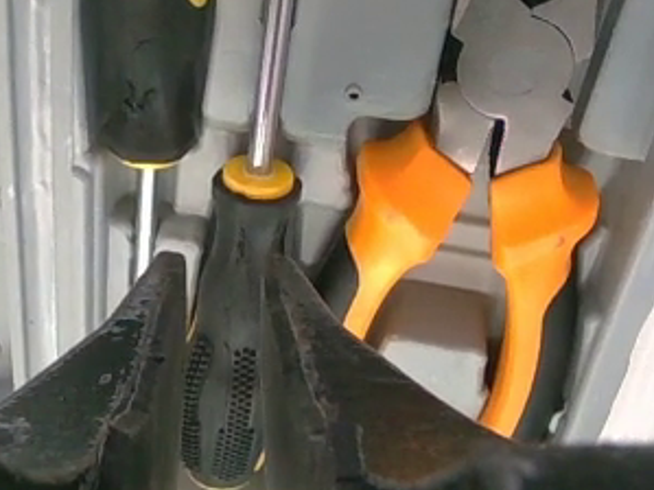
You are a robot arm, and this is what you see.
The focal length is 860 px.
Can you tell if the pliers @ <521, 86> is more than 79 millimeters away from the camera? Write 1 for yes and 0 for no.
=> 1
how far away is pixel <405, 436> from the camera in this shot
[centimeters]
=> 7.6
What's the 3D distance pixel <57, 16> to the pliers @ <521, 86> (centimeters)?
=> 8.5
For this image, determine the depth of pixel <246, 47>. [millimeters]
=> 156
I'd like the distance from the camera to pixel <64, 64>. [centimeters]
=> 15.5
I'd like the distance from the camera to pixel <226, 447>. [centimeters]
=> 19.5
